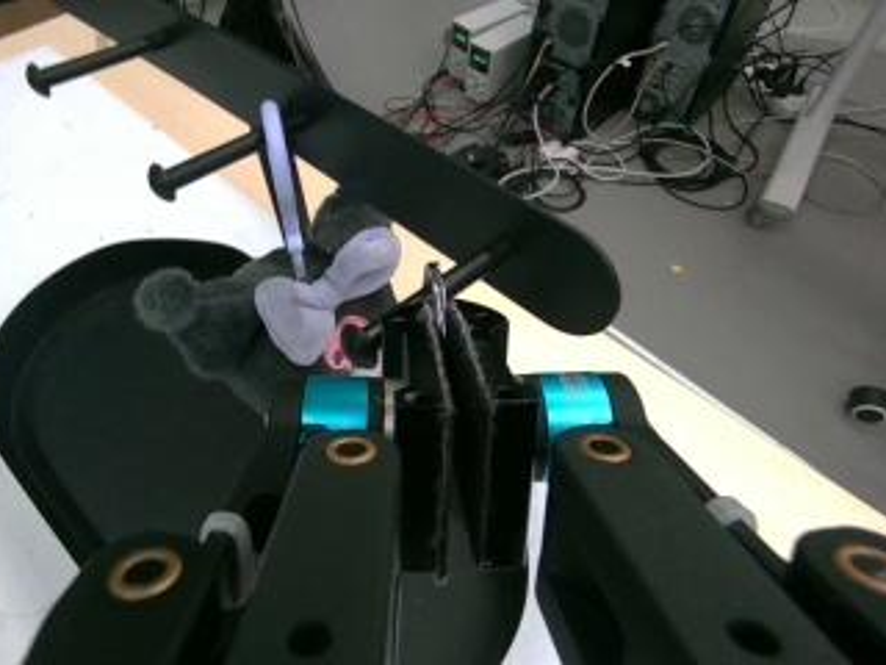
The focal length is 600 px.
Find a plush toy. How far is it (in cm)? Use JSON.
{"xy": [253, 322], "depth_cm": 17.3}
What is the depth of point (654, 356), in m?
1.15
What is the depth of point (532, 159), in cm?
146.1
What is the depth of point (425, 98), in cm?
165.5
